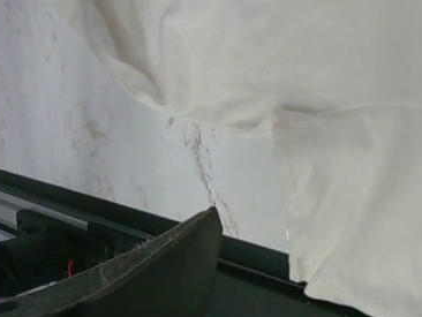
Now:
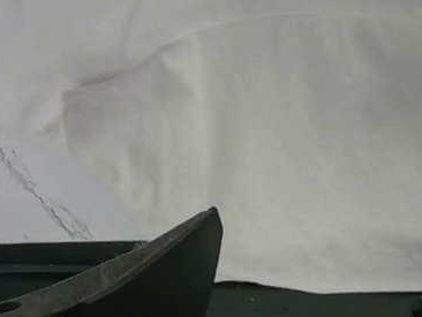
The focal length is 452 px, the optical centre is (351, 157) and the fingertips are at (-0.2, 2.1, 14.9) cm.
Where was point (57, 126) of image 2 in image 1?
[248, 126]
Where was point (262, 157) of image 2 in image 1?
[411, 211]
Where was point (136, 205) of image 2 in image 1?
[296, 213]
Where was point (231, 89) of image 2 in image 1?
[407, 154]
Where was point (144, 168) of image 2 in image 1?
[316, 188]
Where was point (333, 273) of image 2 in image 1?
out of view
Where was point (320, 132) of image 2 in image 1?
out of view
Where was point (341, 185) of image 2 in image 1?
out of view
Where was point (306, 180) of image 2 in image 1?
out of view
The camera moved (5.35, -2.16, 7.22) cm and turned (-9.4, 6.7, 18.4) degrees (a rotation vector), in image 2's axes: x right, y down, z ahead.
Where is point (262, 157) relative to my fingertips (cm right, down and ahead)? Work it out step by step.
Same point in image 1: (411, 211)
Lens distortion: small
With the camera's turn undone = (411, 211) rotated by (9.4, -6.7, -18.4) degrees = (360, 125)
Disparity in x = 360 - 262 = 98 px
Pixels from centre = 360 - 351 = 9 px
Depth = (focal length · move right - pixels from centre · move ahead) / disparity = (452 · 5.35 - 9 · 7.22) / 98 = (2418.2 - 64.98) / 98 = 2353.22 / 98 = 24.0 cm
Right of the camera = (x - centre x) · depth / focal length = (262 - 351) · 24.0 / 452 = -4.7 cm
Down from the camera = (y - centre y) · depth / focal length = (157 - 157) · 24.0 / 452 = 0.0 cm
Offset = (right, down, depth) - fingertips = (-4.7, 0.0, 24.0) - (-0.2, 2.1, 14.9) = (-4.5, -2.1, 9.1) cm
Between the fingers? no
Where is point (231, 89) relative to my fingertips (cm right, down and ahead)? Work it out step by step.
Same point in image 1: (407, 154)
Lens distortion: small
With the camera's turn undone = (407, 154) rotated by (9.4, -6.7, -18.4) degrees = (339, 71)
Disparity in x = 339 - 231 = 108 px
Pixels from centre = 339 - 351 = -12 px
Depth = (focal length · move right - pixels from centre · move ahead) / disparity = (452 · 5.35 - (-12) · 7.22) / 108 = (2418.2 - (-86.64)) / 108 = 2504.84 / 108 = 23.2 cm
Right of the camera = (x - centre x) · depth / focal length = (231 - 351) · 23.2 / 452 = -6.2 cm
Down from the camera = (y - centre y) · depth / focal length = (89 - 157) · 23.2 / 452 = -3.5 cm
Offset = (right, down, depth) - fingertips = (-6.2, -3.5, 23.2) - (-0.2, 2.1, 14.9) = (-6.0, -5.6, 8.3) cm
Between the fingers? no
